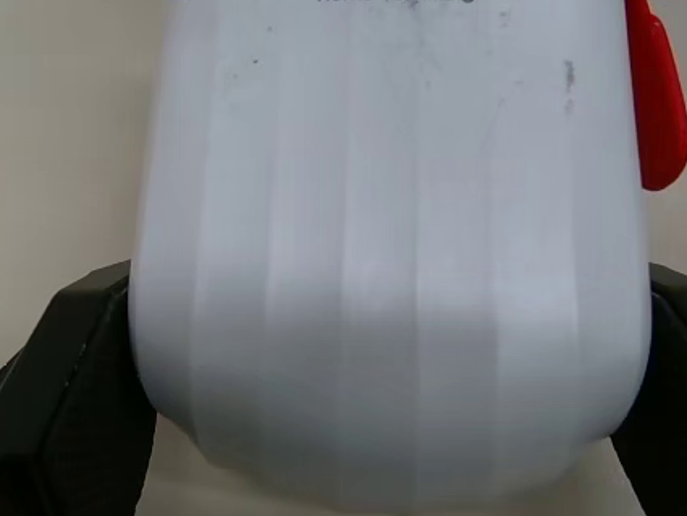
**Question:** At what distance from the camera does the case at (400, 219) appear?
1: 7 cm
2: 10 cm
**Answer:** 1: 7 cm

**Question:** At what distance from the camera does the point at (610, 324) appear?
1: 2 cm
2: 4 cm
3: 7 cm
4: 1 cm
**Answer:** 3: 7 cm

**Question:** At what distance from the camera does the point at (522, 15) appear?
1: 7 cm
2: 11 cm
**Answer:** 1: 7 cm

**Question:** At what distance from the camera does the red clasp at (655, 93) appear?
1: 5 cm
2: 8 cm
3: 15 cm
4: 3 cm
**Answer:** 2: 8 cm

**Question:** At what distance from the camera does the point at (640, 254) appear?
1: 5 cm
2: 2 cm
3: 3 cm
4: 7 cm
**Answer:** 4: 7 cm

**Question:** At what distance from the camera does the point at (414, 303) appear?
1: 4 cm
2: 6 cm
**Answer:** 2: 6 cm

